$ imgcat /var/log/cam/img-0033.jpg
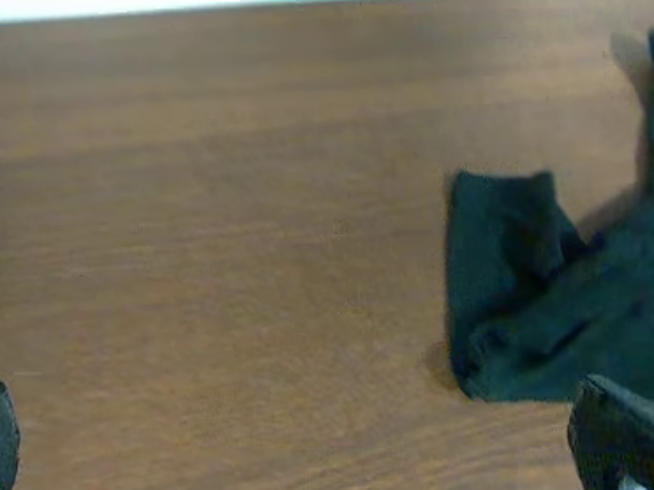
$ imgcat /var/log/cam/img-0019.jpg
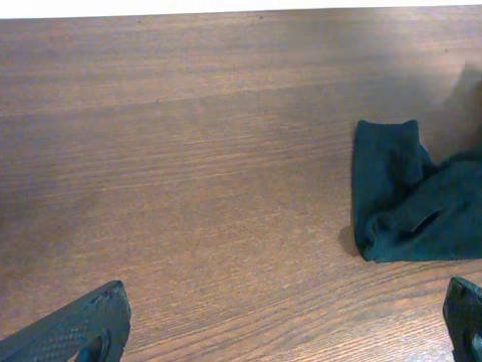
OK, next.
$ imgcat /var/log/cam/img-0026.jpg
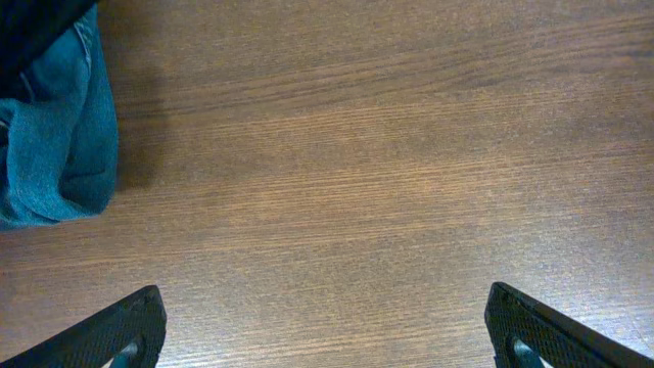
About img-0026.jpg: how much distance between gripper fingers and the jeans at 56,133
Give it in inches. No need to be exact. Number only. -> 8
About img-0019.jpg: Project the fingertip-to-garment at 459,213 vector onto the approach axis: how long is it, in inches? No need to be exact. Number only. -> 8
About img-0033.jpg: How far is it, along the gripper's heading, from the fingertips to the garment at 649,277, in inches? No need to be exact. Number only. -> 9
